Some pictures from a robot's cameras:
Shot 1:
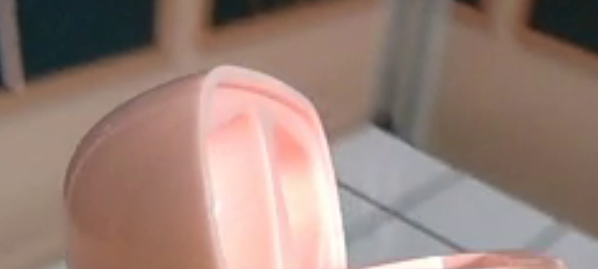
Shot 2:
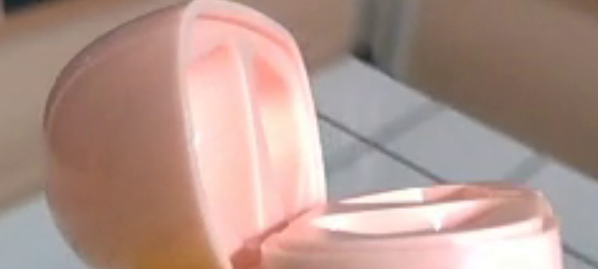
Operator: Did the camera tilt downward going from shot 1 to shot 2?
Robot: Yes
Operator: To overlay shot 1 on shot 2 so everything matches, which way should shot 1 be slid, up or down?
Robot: Up
